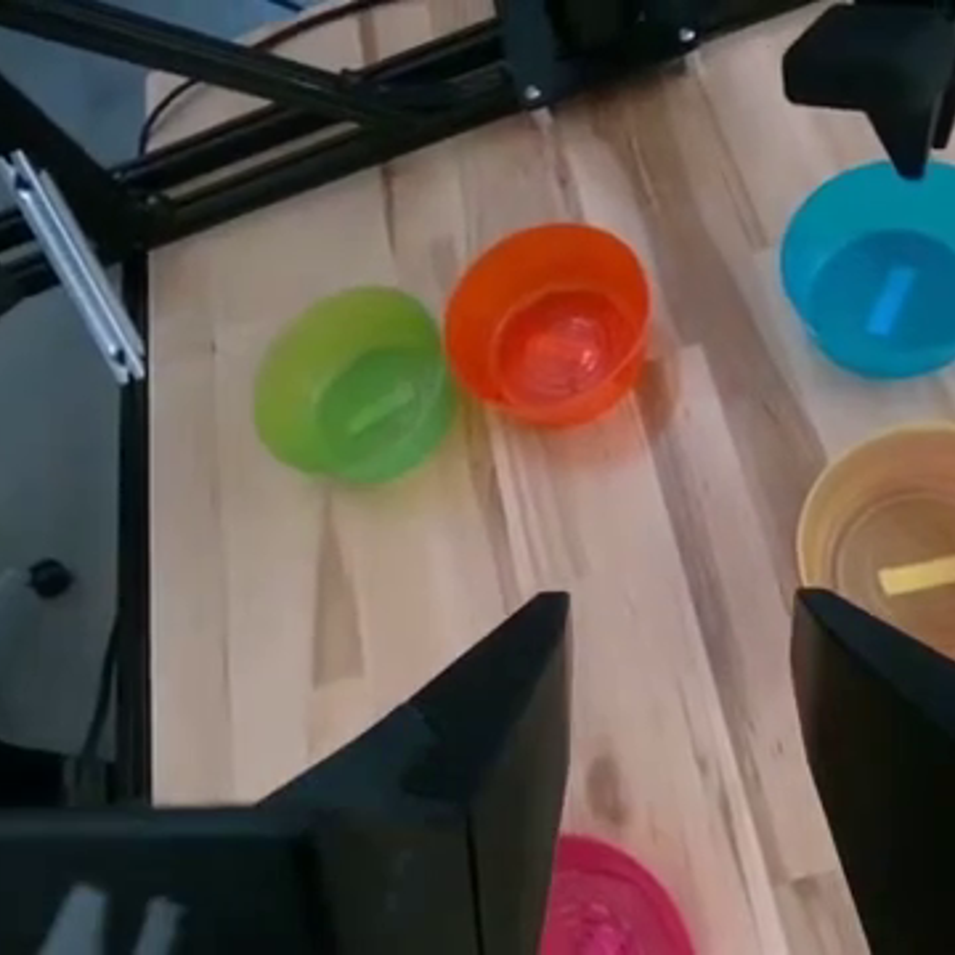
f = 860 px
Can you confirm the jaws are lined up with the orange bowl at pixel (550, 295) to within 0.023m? No
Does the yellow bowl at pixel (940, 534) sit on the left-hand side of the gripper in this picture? No
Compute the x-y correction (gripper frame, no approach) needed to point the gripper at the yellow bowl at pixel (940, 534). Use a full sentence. Aligning the claw with the yellow bowl at pixel (940, 534) in gripper coordinates takes 0.150m right and 0.116m down.
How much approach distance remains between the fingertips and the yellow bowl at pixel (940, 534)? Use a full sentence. The remaining forward travel before the fingers are even with the yellow bowl at pixel (940, 534) is 0.286m.
